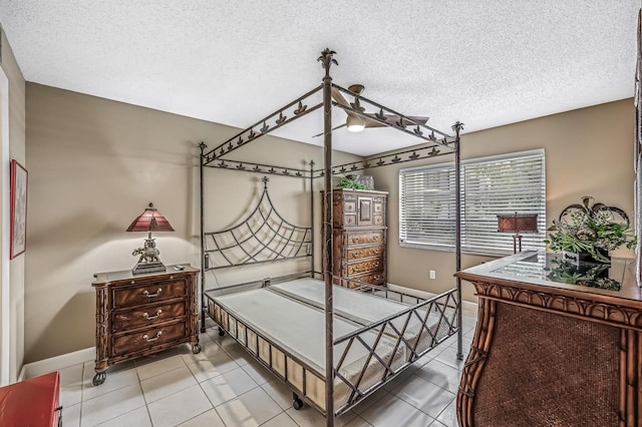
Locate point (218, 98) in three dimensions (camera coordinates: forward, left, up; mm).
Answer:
(2705, 1028, 1149)

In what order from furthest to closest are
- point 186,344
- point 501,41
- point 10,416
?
point 186,344 > point 501,41 > point 10,416

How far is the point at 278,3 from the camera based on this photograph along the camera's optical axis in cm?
149

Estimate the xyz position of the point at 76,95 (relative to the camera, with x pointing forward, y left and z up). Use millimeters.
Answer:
(2547, 2300, 1110)

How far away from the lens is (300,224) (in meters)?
4.27

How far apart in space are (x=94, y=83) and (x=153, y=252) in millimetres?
1589

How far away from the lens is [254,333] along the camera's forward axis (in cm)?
227

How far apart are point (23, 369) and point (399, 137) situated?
15.5ft

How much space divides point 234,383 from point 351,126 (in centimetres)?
245

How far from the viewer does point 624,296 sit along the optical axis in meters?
0.97

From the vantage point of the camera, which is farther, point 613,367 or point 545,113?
point 545,113

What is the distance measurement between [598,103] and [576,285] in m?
2.88

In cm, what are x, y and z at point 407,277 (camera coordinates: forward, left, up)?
(451, -145, -106)

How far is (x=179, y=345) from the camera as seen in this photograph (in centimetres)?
266

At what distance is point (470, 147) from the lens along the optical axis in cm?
382

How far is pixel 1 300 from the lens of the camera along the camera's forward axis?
167cm

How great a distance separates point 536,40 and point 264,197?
317 cm

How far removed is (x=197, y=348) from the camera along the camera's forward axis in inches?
106

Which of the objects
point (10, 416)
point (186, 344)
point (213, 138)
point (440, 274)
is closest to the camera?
point (10, 416)

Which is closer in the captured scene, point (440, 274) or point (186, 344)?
point (186, 344)

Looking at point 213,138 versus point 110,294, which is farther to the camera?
point 213,138

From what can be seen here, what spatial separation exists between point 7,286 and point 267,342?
175 centimetres

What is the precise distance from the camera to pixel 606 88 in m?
2.47
